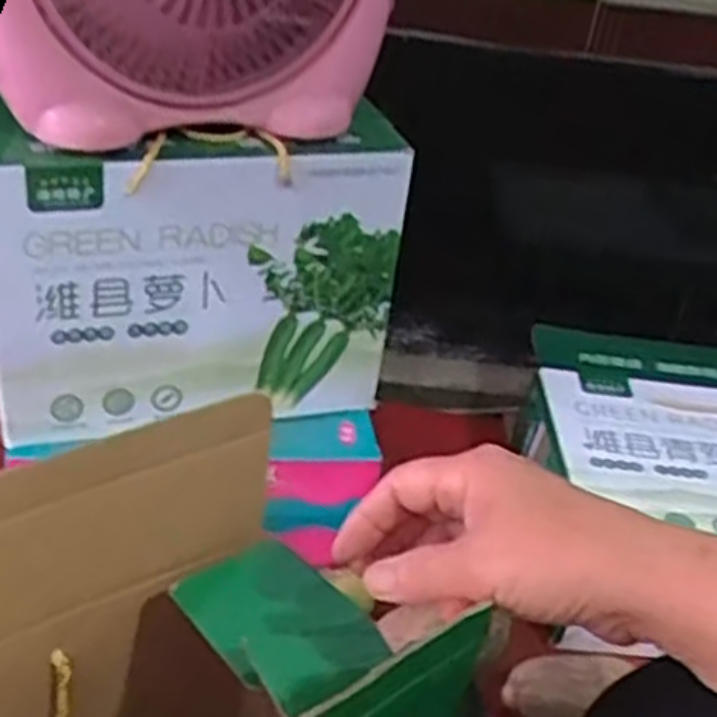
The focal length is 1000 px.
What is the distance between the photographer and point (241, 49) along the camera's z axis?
31.95 inches

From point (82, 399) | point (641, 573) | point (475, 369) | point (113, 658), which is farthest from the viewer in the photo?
point (475, 369)

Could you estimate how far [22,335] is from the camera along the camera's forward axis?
822mm

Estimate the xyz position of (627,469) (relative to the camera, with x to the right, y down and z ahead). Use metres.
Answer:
(0.264, 0.109, 0.982)

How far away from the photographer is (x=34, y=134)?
76.9cm

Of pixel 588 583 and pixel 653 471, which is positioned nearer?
pixel 588 583

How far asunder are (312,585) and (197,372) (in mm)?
441

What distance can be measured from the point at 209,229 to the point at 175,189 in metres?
0.048

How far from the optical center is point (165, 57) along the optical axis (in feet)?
2.693

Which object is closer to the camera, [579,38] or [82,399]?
[82,399]

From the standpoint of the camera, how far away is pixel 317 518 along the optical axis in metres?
0.932

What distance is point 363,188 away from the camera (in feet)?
2.794

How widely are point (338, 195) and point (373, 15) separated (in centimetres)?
14.5

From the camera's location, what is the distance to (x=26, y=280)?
79.4cm

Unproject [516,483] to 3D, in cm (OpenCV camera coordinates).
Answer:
(6.1, 4.8, 38.4)

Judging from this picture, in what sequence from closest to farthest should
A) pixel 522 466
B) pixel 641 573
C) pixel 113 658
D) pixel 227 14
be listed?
1. pixel 641 573
2. pixel 522 466
3. pixel 113 658
4. pixel 227 14

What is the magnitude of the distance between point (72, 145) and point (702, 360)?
0.761 metres

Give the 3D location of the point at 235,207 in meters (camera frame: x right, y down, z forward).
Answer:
(-0.101, -0.123, 0.823)

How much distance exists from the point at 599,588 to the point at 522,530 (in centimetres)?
3.5

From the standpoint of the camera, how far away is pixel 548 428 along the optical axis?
102.4 cm

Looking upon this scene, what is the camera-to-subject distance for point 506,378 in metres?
1.264

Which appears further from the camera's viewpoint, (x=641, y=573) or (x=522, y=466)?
(x=522, y=466)

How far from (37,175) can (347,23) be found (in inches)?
10.84
